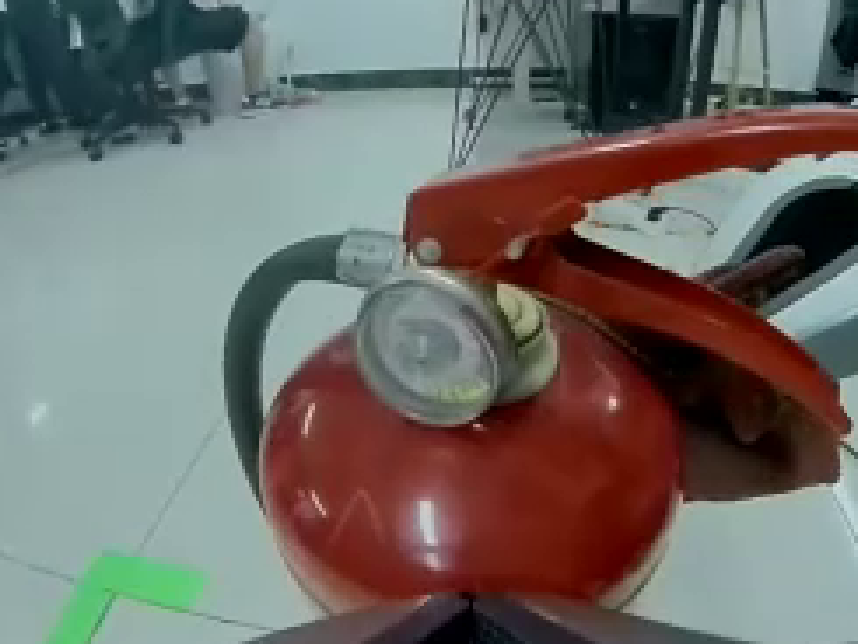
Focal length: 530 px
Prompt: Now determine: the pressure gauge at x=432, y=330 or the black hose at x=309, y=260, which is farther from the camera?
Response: black hose

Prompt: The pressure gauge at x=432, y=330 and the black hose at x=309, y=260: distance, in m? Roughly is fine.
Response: 0.05

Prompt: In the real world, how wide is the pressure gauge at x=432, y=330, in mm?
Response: 34

